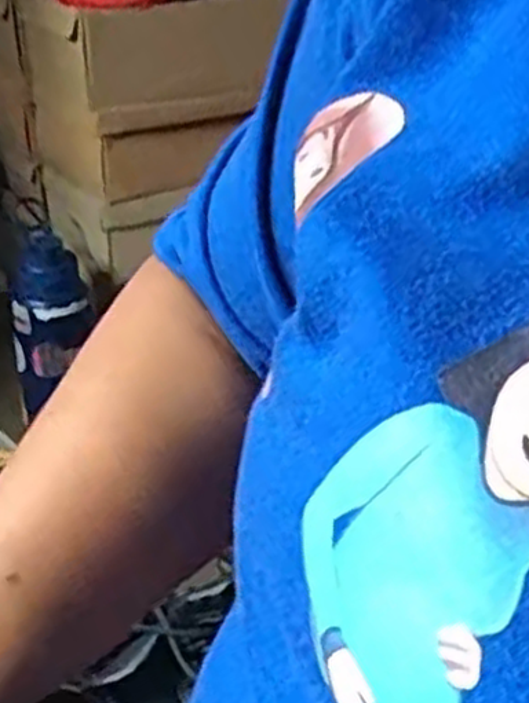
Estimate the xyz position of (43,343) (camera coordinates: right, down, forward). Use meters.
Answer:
(-0.255, -0.008, 1.089)

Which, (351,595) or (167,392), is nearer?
(351,595)

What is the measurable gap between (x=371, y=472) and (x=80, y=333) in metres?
0.979

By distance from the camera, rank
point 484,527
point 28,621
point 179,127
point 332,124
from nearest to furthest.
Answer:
point 484,527 < point 332,124 < point 28,621 < point 179,127

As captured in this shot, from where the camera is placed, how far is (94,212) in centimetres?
116.9

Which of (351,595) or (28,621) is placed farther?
(28,621)

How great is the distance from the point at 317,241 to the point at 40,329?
3.042 feet

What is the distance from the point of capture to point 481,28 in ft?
0.658

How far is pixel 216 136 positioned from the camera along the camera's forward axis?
3.993 feet

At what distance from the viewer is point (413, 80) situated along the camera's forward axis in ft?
0.693

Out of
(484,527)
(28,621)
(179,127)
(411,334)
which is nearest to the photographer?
(484,527)

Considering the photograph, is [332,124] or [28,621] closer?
[332,124]

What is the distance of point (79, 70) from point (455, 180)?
93.7cm

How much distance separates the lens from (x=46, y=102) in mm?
1145

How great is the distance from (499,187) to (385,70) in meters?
0.050

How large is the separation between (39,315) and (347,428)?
937 millimetres

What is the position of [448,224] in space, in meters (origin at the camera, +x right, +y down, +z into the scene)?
(0.035, -0.024, 0.182)

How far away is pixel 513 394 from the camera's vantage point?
0.158m

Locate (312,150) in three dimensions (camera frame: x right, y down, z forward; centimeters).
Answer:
(1.1, -4.5, 21.9)

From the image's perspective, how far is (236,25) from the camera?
118.9 cm

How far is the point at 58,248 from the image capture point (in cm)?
107.8

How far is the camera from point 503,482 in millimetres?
149

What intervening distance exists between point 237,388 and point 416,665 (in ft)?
0.624
